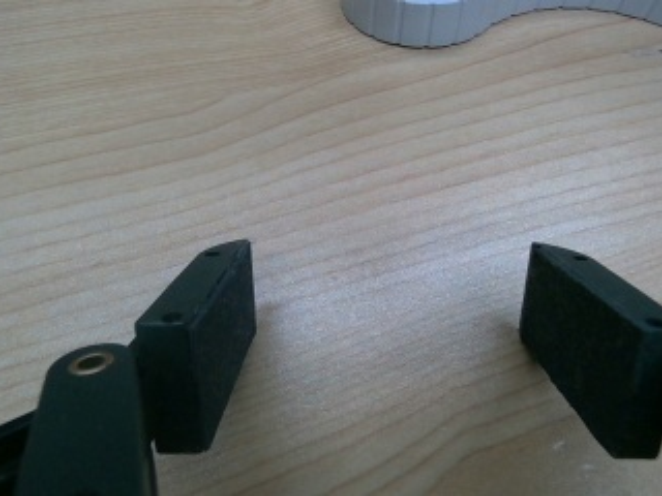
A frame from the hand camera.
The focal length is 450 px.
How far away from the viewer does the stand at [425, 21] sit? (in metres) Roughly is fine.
about 0.15 metres
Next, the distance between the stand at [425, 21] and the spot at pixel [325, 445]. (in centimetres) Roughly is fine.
about 13 centimetres
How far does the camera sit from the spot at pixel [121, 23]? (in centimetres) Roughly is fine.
about 17 centimetres
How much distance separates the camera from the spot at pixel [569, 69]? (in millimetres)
about 150 millimetres
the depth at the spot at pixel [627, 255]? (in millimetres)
about 114 millimetres
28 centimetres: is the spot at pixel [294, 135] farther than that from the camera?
no
